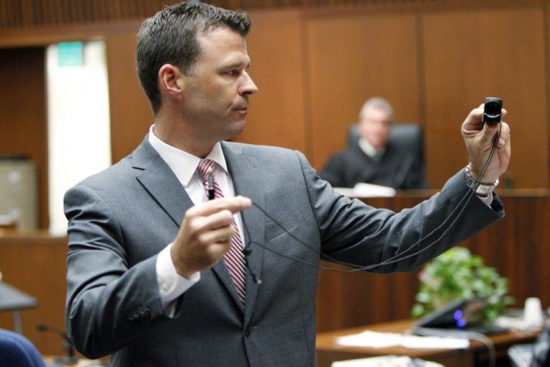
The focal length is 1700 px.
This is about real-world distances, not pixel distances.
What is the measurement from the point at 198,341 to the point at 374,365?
3.06 meters

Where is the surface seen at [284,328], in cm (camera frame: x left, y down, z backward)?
(-2, 30, -349)

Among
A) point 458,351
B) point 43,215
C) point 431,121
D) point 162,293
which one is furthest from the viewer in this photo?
point 43,215

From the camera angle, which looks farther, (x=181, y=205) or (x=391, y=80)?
(x=391, y=80)

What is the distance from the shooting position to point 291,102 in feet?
48.1

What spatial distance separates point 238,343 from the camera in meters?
3.36

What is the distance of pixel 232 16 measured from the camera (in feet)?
11.7

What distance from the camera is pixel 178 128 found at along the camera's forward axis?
144 inches

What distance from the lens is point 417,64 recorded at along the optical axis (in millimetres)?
14414

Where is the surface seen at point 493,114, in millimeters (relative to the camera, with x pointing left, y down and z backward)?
(-425, -134, -3307)

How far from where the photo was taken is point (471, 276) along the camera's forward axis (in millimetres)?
8508

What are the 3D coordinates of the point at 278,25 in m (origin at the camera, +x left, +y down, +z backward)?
(-0.03, -1.36, -14.61)

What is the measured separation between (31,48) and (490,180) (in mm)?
14361

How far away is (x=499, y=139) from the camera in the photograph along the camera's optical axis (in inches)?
132

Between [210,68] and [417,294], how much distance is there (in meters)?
6.58

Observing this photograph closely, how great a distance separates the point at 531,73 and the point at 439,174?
1.21m

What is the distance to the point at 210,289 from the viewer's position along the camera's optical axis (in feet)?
11.0

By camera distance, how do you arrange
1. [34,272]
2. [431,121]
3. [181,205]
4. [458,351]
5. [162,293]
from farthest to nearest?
1. [431,121]
2. [34,272]
3. [458,351]
4. [181,205]
5. [162,293]

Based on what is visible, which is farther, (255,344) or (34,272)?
(34,272)

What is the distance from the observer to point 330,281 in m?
9.95

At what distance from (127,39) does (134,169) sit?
1177 centimetres

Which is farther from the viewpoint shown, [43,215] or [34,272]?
[43,215]

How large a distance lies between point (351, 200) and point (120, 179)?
0.60m
